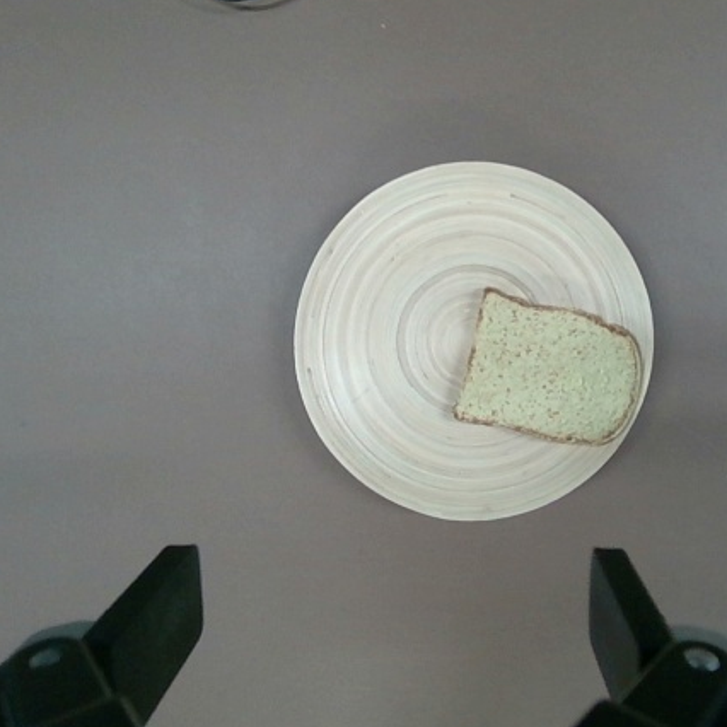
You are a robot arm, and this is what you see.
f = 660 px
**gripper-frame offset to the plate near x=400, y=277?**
Left: 0.022 m, up: 0.077 m and forward: 0.420 m

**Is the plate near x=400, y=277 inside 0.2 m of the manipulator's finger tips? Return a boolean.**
False

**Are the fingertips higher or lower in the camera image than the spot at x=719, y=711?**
Higher

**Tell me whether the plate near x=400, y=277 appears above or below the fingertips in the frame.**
Above

